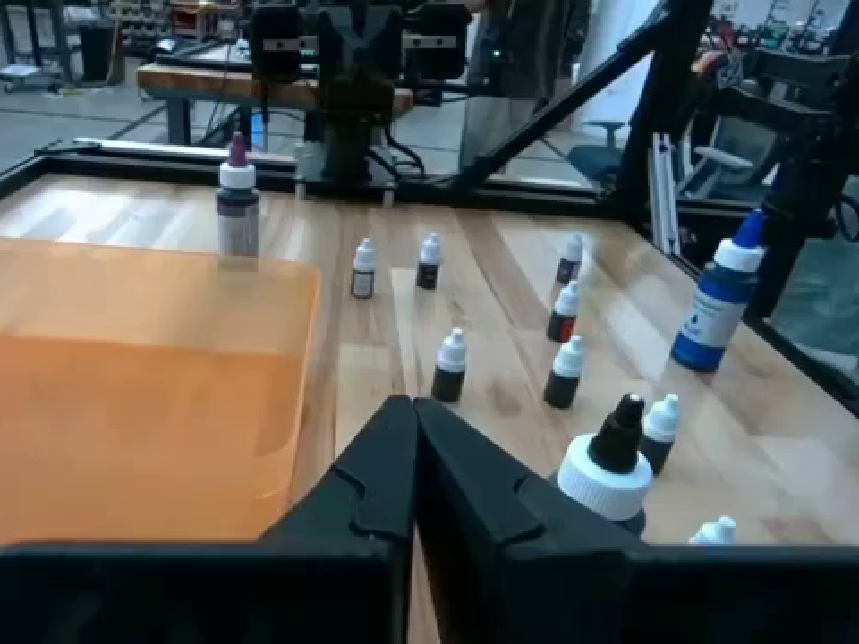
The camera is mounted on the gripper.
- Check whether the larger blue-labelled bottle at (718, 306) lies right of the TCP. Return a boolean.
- true
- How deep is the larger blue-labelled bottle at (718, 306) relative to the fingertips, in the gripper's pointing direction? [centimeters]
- 29.8 cm along the approach axis.
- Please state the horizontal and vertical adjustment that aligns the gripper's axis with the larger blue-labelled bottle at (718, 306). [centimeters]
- You'd move 24.0 cm to the right and 7.2 cm down.
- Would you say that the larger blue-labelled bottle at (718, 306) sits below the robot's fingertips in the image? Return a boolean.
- False.
